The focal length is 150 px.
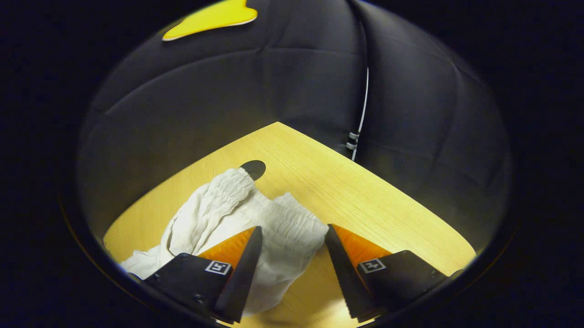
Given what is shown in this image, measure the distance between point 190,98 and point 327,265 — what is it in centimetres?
33.4

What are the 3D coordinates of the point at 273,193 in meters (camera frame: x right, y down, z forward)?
(-0.025, 0.040, 0.191)

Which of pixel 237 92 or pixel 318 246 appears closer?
pixel 318 246

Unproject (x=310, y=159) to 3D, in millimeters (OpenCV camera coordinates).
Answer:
(29, -15, 231)

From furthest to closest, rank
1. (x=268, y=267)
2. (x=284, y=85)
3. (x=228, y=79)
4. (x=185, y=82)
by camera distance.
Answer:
1. (x=284, y=85)
2. (x=228, y=79)
3. (x=185, y=82)
4. (x=268, y=267)

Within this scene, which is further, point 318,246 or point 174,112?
point 174,112

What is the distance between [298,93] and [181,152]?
0.308 meters

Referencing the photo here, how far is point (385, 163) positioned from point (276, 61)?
1.440 ft

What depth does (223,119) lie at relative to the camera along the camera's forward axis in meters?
0.259

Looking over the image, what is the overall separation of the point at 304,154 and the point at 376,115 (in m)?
0.271

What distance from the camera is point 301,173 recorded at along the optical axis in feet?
0.692

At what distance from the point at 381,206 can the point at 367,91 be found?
1.158 ft

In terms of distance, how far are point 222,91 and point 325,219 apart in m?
0.287

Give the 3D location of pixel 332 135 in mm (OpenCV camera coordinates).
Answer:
(126, -117, 442)

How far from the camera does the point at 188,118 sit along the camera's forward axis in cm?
20.3

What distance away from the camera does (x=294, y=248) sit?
4.79 inches

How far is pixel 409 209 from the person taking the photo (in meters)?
0.136

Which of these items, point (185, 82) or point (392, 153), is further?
point (392, 153)

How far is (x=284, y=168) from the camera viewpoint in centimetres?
22.4

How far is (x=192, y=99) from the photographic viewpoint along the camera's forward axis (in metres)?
0.183

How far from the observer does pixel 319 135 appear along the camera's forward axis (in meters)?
0.428

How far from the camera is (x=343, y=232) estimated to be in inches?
4.48

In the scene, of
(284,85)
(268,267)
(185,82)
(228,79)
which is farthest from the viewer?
(284,85)
